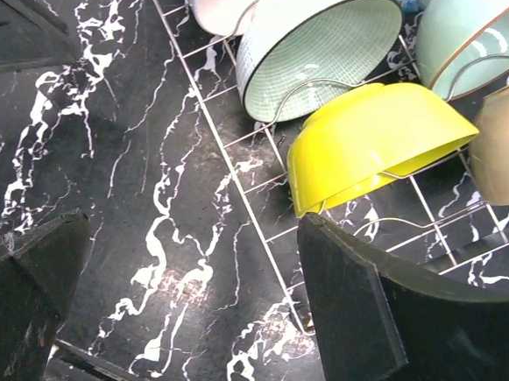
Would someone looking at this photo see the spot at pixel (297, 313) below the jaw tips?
yes
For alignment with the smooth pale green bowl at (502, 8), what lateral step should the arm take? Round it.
16cm right
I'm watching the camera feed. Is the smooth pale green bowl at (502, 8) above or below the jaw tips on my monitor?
above
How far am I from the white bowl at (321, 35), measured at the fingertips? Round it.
19cm
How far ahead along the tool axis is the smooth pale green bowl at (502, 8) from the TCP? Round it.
10cm
